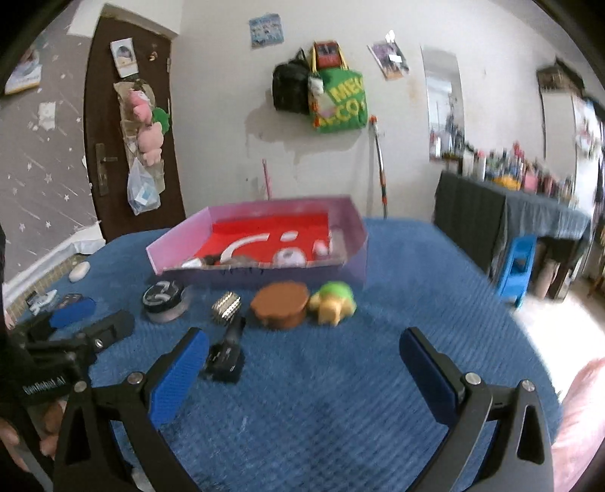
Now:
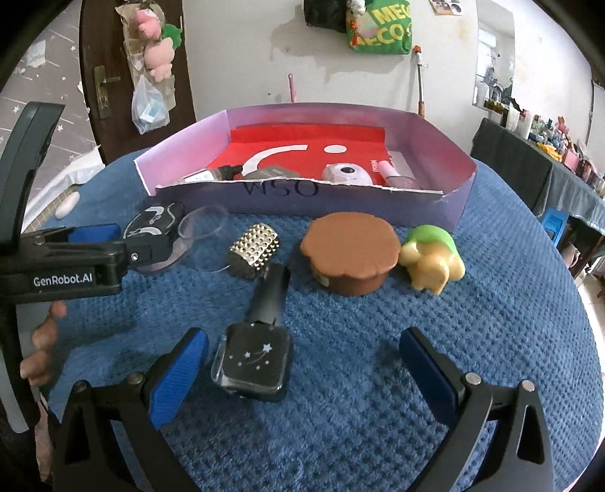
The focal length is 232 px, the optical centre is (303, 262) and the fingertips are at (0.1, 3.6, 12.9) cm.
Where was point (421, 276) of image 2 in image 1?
[321, 314]
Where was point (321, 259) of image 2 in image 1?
[260, 309]
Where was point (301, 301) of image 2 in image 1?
[251, 334]
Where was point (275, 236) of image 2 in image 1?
[238, 298]
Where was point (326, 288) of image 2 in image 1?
[266, 326]
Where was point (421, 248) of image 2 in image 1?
[321, 297]
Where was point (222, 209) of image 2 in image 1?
[206, 285]
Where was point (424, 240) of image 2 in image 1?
[323, 292]
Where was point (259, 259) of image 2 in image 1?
[228, 313]
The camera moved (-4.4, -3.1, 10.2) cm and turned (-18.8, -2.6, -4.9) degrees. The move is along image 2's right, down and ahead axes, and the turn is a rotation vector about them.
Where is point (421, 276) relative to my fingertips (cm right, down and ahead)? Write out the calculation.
In image 1: (321, 314)
Lens distortion: too large to triangulate
Depth ≈ 12.7 cm
Right of the camera ≈ 7.1 cm
Down from the camera ≈ 0.8 cm
Offset = (right, down, depth) − fingertips = (7.1, 0.8, 12.7) − (0.1, 3.6, 12.9) = (7.0, -2.8, -0.2) cm
Is that point where the fingertips would close? no
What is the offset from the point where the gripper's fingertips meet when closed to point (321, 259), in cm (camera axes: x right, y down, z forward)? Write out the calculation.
In image 1: (260, 309)
Lens distortion: small
Corrected for the turn = (260, 309) rotated by (18.8, 2.6, 4.9) degrees = (271, 229)
Parallax in x = 271 − 321 = -50 px
Pixels from centre = 271 − 303 = -32 px
Depth = (focal length × move right − pixels from centre × move ahead) ÷ parallax = (232 × (-4.4) − (-32) × 10.2) ÷ (-50) = (-1020.8 − (-326.4)) ÷ (-50) = -694.4 ÷ (-50) = 13.9 cm
Right of the camera = (x − centre x) × depth ÷ focal length = (321 − 303) × 13.9 ÷ 232 = 1.1 cm
Down from the camera = (y − centre y) × depth ÷ focal length = (259 − 262) × 13.9 ÷ 232 = -0.2 cm
Offset = (right, down, depth) − fingertips = (1.1, -0.2, 13.9) − (0.1, 3.6, 12.9) = (1.0, -3.8, 1.0) cm
Is that point where the fingertips would close? no
